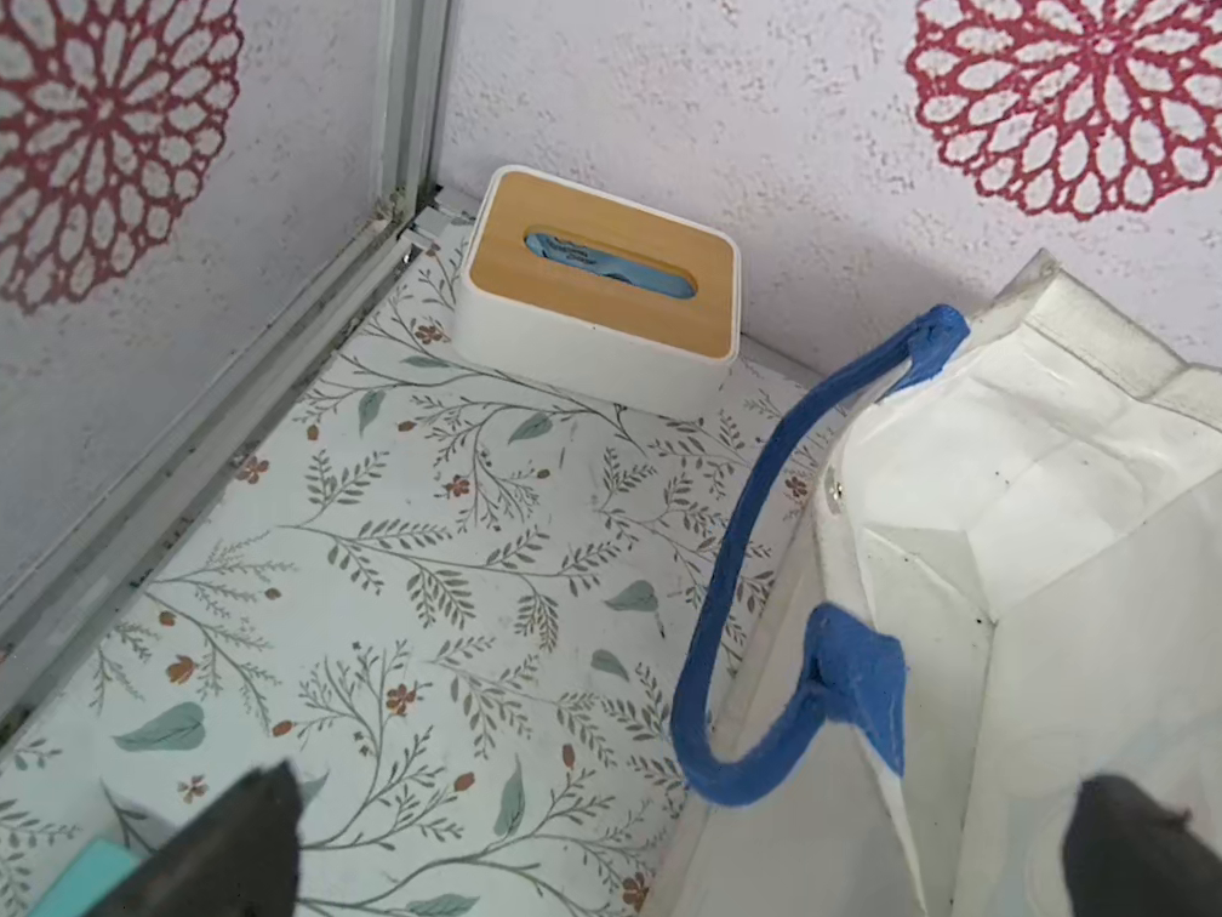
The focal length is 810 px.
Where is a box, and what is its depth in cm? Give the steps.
Location: (593, 356)
Opposite edges: (466, 254), (740, 344)
Apparent size = √((740 - 466)² + (344 - 254)²) = 288 px
Actual size ≈ 17.8 cm
Distance = focal length × actual size / apparent size = 810 × 17.8 / 288 = 50.1 cm
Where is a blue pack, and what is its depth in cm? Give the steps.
Location: (606, 268)
Opposite edges: (525, 238), (696, 294)
Apparent size = √((696 - 525)² + (294 - 238)²) = 180 px
Actual size ≈ 11.7 cm
Distance = focal length × actual size / apparent size = 810 × 11.7 / 180 = 52.6 cm
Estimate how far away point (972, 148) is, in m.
0.494
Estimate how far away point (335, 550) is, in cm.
42.9
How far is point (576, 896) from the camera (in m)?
0.367
